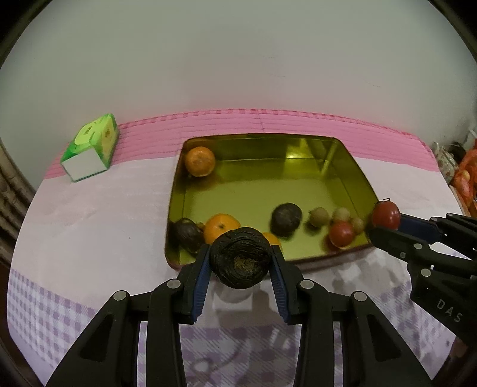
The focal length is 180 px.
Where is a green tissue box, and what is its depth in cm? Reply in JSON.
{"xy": [91, 147], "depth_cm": 23.1}
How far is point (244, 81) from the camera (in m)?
0.336
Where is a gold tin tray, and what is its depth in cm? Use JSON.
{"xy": [262, 143], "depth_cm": 25.8}
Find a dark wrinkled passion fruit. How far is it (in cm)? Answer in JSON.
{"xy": [240, 257], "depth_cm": 10.5}
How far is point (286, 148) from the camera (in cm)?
26.7
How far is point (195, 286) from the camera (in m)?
0.079
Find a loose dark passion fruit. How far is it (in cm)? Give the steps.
Pixel: (286, 220)
Opposite edges: (282, 238), (289, 202)
Apparent span = sqrt((289 - 282)**2 + (238 - 202)**2) = 37 px
Real span ~ 4.2 cm
Distance = focal length * real span / apparent span = 180 * 4.2 / 37 = 20.4 cm
